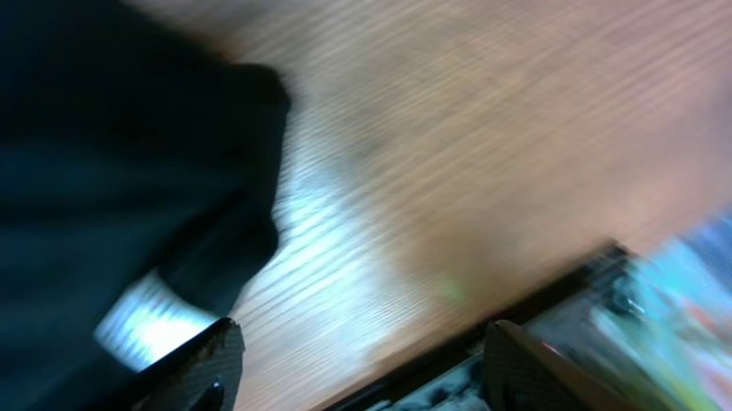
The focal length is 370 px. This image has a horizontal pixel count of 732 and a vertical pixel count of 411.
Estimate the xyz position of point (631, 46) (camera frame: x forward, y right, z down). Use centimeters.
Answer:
(23.1, 16.9, -9.9)

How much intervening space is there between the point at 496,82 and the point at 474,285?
162 millimetres

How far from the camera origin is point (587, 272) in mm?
350

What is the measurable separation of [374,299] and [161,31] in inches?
7.76

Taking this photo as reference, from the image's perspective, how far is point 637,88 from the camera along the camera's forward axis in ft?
0.832

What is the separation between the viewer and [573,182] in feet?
0.916

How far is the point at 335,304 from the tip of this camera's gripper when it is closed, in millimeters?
154

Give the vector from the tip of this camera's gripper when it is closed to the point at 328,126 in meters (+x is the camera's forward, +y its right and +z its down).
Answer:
(0.085, -0.016, -0.073)

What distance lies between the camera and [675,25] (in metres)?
0.237

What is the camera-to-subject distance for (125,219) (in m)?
0.165

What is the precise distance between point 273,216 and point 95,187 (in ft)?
0.254

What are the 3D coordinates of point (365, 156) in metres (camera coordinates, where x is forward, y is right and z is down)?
(0.197, 0.001, -0.025)

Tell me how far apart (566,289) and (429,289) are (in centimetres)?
15.6

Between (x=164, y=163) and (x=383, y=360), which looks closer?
(x=164, y=163)

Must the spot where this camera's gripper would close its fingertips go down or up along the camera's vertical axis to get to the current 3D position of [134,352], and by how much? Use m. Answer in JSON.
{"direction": "down", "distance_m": 0.047}

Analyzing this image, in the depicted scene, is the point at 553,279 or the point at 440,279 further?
the point at 553,279

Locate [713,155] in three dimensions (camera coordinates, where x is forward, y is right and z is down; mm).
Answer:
(342, 326, -45)

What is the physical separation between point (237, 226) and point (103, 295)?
0.234 ft

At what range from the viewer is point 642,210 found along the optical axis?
0.343 metres

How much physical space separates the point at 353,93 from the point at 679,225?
0.409m

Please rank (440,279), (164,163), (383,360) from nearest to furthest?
(164,163) → (440,279) → (383,360)

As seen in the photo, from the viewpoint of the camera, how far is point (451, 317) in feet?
0.997

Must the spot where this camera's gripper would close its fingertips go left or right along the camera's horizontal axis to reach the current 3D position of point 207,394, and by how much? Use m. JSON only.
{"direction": "left", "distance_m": 0.032}

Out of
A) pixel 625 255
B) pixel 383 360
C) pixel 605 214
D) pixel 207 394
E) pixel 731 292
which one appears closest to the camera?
pixel 207 394

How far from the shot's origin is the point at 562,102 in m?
0.233

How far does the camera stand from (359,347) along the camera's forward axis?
0.279m
